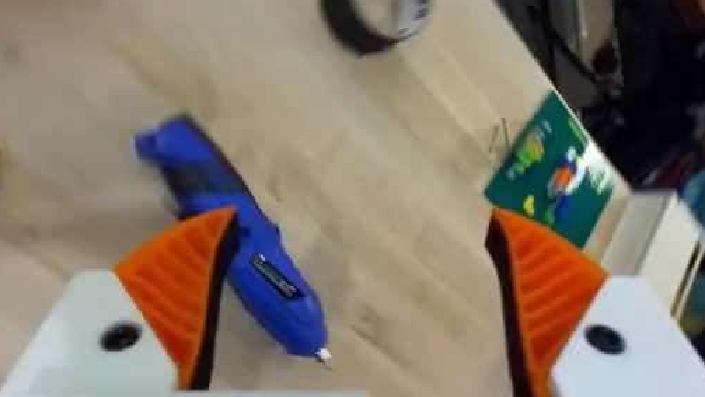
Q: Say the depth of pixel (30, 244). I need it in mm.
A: Approximately 337 millimetres
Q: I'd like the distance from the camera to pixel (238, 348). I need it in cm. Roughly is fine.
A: Approximately 41 centimetres
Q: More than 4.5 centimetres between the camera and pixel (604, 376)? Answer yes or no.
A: Yes
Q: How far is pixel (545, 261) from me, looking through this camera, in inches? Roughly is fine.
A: Approximately 6 inches
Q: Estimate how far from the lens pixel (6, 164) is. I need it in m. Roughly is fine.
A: Approximately 0.33 metres
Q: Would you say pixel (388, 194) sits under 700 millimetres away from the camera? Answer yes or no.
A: Yes
